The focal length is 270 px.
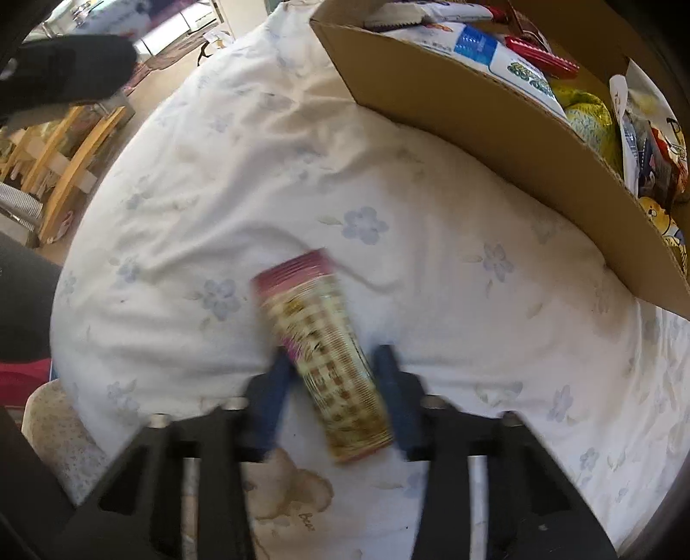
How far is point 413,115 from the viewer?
130mm

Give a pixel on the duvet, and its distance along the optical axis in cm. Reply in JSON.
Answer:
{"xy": [258, 181], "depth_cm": 14.2}

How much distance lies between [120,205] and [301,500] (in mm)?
235

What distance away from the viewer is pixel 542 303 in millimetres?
115

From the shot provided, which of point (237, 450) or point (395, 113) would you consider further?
point (395, 113)

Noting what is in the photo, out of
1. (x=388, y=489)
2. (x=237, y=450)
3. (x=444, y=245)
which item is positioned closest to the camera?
(x=237, y=450)

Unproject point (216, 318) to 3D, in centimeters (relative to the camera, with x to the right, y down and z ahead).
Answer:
(-5.9, 1.6, 12.5)

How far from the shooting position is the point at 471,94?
77mm

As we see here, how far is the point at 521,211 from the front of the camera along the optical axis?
127 millimetres

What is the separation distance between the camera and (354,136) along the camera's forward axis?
146mm

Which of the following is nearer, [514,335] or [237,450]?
[237,450]

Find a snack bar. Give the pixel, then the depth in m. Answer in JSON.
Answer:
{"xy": [321, 349], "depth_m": 0.105}

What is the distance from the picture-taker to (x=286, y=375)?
0.103 metres

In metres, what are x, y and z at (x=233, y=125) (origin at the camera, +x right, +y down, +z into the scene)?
(-0.073, -0.116, 0.156)

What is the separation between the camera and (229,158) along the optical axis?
0.148 m

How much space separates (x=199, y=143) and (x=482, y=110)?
0.181 meters

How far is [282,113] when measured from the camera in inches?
5.96

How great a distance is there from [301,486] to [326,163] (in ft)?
0.566

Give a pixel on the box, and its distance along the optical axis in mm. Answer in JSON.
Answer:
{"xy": [495, 125], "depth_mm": 88}

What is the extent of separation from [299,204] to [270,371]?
0.086m
